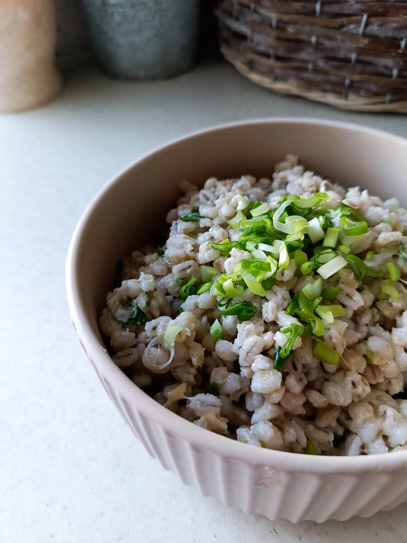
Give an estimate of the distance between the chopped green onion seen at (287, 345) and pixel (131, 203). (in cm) I get 10.6 centimetres.
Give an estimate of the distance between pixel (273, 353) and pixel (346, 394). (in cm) I get 2.7 centimetres.
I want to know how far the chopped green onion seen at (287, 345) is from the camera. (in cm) I'd say 22.1 centimetres.
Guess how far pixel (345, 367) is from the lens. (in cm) Around 23.1 centimetres.
